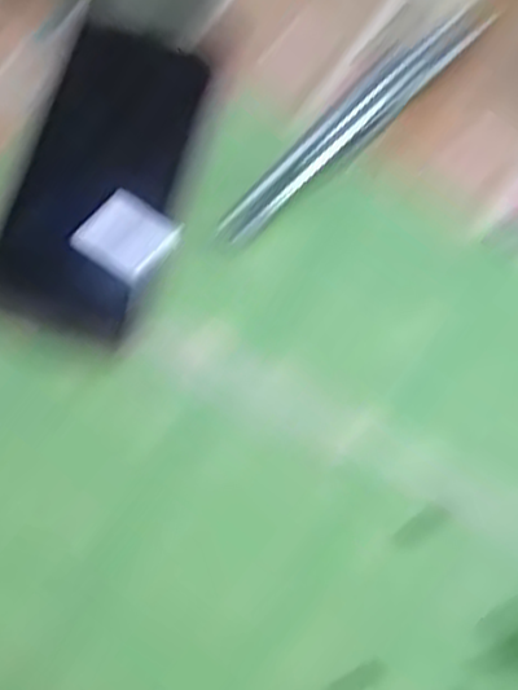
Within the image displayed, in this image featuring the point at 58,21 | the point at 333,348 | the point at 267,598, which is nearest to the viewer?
the point at 267,598

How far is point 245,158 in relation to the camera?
45.6 cm

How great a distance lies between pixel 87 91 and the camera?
1.468 feet

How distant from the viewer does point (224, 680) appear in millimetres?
371

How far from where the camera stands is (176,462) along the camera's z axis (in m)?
0.400

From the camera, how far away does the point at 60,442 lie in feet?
1.301

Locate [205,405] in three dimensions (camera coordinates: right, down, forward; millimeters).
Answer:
(-23, 26, 410)

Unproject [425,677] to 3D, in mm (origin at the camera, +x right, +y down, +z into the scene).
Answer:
(66, 131, 379)

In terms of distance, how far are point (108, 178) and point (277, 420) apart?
13.0 centimetres

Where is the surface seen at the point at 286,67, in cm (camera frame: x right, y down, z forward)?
(1.1, -12.6, 48.4)

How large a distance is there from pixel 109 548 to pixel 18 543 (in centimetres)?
3.7

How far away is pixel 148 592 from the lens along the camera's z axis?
0.380 meters

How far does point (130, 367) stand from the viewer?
41.2 centimetres

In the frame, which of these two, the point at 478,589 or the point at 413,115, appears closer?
the point at 478,589

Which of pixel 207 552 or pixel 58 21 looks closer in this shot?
pixel 207 552

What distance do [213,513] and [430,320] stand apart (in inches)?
5.01

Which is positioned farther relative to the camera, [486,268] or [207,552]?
[486,268]

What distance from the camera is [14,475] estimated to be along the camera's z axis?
389mm

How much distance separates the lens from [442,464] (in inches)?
16.22

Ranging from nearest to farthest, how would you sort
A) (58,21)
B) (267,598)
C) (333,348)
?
(267,598), (333,348), (58,21)

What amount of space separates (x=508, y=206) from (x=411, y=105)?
0.065 m

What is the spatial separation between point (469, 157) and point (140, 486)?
0.216 m

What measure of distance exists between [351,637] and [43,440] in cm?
14.8
